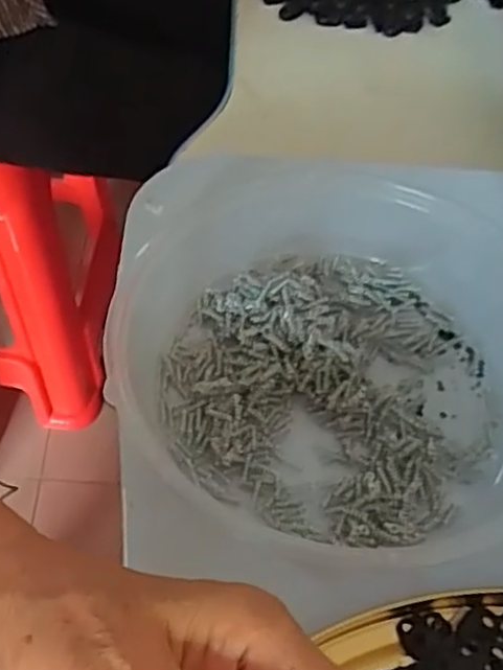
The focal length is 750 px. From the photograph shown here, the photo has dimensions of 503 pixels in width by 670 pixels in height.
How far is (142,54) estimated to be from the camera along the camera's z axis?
789mm

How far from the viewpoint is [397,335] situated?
0.362 metres

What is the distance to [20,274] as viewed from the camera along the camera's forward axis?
3.083 ft

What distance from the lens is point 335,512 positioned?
30.4 centimetres

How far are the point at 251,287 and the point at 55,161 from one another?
1.686 ft

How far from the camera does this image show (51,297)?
102.2 centimetres

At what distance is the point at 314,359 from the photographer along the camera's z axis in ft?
1.097

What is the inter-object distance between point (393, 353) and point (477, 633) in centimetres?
12.9

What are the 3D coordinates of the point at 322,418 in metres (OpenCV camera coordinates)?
(0.030, 0.039, 0.334)

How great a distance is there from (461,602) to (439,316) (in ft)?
0.449

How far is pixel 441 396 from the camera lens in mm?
351

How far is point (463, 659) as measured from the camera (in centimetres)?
27.5

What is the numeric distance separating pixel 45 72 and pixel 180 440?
1.841ft

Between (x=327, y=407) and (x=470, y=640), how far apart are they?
10.9cm

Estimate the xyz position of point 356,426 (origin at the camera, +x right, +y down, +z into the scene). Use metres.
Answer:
(0.044, 0.042, 0.332)

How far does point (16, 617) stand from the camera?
199 millimetres

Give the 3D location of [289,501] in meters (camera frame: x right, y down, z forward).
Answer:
(0.015, 0.070, 0.307)
